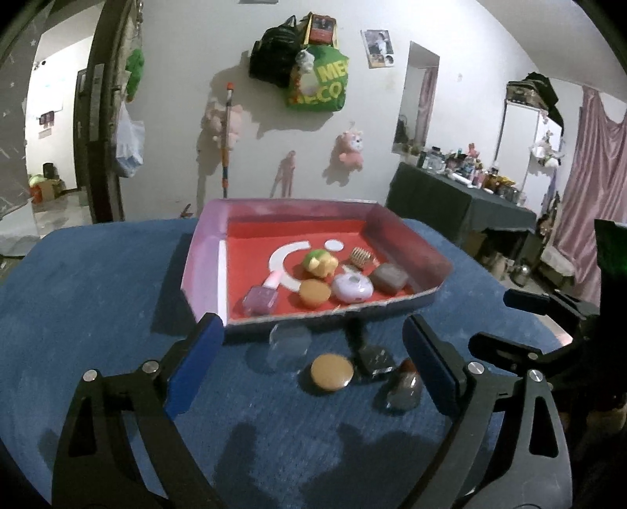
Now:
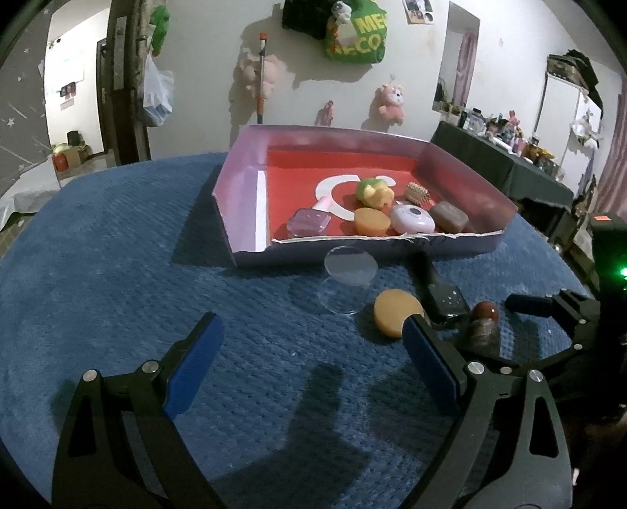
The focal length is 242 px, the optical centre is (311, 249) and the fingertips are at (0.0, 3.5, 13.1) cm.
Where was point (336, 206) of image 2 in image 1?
[286, 277]
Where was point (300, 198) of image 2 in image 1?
[255, 270]
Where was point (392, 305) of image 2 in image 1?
[325, 366]
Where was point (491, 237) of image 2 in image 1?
[426, 296]
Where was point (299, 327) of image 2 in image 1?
[254, 385]
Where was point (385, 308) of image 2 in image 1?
[319, 369]
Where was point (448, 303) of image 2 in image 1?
[374, 362]
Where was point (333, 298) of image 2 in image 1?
[281, 361]
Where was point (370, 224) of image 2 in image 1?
[313, 296]
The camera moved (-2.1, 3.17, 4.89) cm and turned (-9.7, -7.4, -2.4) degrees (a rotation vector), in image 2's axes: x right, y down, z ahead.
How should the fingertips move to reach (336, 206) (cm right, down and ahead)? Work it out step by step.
Same point in image 1: (286, 277)
Lens distortion: small
Without the rotation = (286, 277) rotated by (9.7, 7.4, 2.4) degrees = (317, 235)
Disparity in y = 235 − 206 = 29 px
Pixels from centre = 235 − 249 = -14 px
Depth = (focal length × move down − pixels from centre × move ahead) / disparity = (242 × 3.17 − (-14) × 4.89) / 29 = (767.14 − (-68.46)) / 29 = 835.6 / 29 = 28.8 cm
Right of the camera ≈ 3.0 cm
Down from the camera ≈ -5.3 cm
From the fingertips = (right, down, depth) − fingertips = (3.0, -5.3, 28.8) − (0.0, 3.5, 13.1) = (3.0, -8.8, 15.7) cm
Between the fingers? no
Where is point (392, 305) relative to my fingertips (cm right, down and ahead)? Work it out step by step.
Same point in image 1: (325, 366)
Lens distortion: too large to triangulate
Estimated depth ≈ 15.9 cm
Right of the camera ≈ 5.6 cm
Down from the camera ≈ 3.9 cm
From the fingertips = (right, down, depth) − fingertips = (5.6, 3.9, 15.9) − (0.0, 3.5, 13.1) = (5.6, 0.4, 2.8) cm
Between the fingers? no
